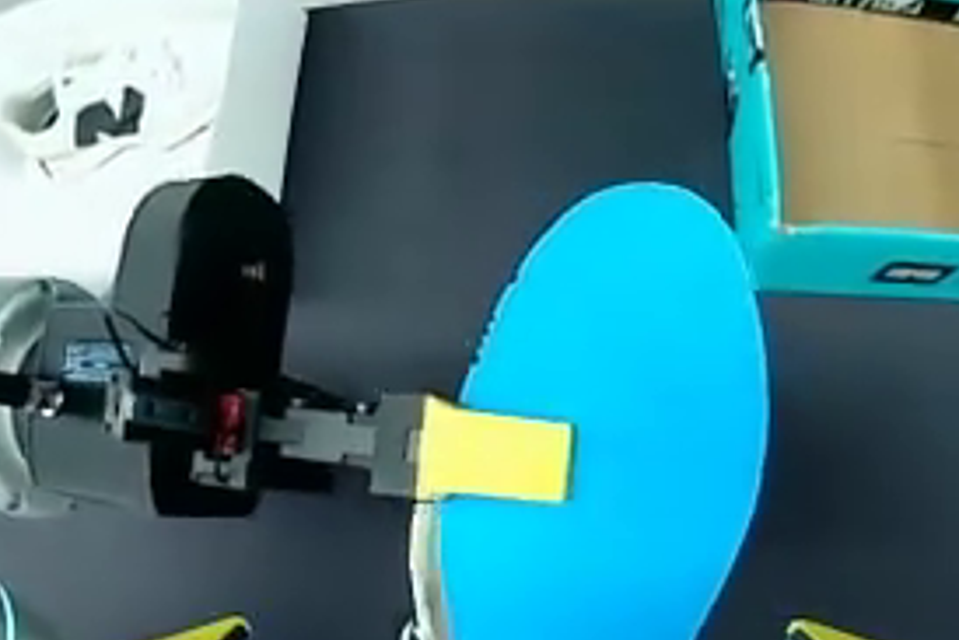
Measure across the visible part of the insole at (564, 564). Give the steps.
Physical size ~ 7.9 cm
Edge pixels: (440, 539), (714, 594)
Size in pixels = sqrt((714 - 440)**2 + (594 - 539)**2) = 279 px
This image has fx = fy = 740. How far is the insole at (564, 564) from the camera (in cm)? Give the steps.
Distance from the camera = focal length * physical size / size in pixels = 740 * 7.9 / 279 = 21.0 cm
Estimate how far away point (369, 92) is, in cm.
64.2
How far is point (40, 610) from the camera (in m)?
0.626
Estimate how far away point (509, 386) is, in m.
0.206
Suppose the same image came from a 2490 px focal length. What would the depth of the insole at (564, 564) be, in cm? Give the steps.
Distance from the camera = focal length * physical size / size in pixels = 2490 * 7.9 / 279 = 70.5 cm
